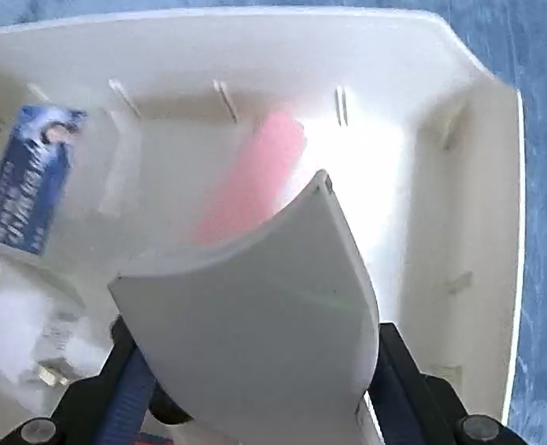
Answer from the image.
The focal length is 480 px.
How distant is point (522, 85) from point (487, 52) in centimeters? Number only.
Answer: 2.6
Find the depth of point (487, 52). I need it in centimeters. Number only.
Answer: 23.1
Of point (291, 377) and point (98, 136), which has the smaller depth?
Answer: point (291, 377)
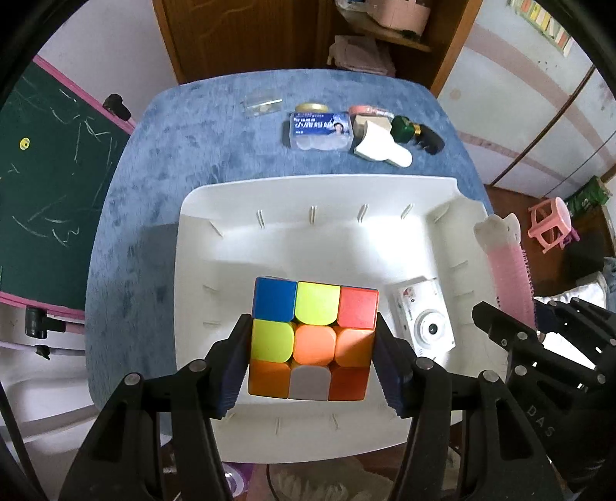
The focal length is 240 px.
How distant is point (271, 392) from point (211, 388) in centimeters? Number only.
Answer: 3.5
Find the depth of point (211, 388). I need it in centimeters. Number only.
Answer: 6.5
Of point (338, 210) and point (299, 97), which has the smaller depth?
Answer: point (338, 210)
